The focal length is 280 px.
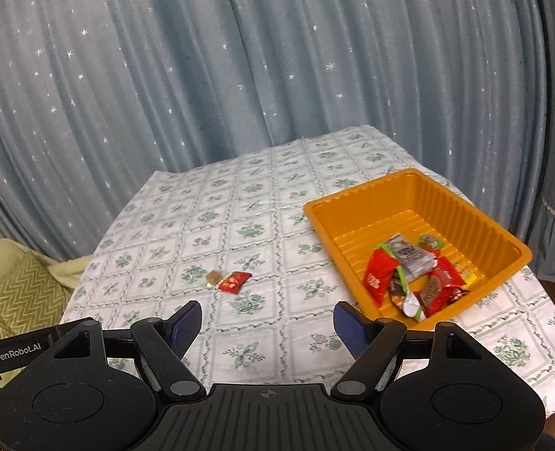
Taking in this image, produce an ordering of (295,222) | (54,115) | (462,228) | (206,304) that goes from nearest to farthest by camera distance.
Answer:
(462,228), (206,304), (295,222), (54,115)

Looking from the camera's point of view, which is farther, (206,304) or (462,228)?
(206,304)

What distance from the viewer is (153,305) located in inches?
16.94

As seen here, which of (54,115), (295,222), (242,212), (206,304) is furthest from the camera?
(54,115)

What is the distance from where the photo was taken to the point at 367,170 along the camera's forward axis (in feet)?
1.993

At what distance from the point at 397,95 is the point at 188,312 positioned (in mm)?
1051

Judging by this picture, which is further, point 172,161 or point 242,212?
point 172,161

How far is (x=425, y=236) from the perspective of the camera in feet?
1.243

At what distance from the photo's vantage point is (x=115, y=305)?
0.453 meters

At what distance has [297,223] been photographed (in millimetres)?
517

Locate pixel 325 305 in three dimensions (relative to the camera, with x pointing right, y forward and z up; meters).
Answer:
(0.062, 0.352, -0.103)

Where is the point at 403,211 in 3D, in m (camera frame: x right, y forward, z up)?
(0.219, 0.462, 0.026)

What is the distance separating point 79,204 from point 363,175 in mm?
1160

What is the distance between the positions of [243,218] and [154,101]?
1.984ft

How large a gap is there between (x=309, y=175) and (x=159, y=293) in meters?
0.420

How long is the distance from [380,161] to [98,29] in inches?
39.04

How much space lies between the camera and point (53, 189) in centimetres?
97.5

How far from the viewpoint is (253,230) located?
0.535 m

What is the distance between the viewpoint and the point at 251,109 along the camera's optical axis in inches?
33.67

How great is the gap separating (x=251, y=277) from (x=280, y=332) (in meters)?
0.120

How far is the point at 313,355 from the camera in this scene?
296 millimetres

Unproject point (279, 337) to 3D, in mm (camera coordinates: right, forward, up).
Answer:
(4, 331, -137)

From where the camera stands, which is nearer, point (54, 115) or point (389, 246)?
point (389, 246)
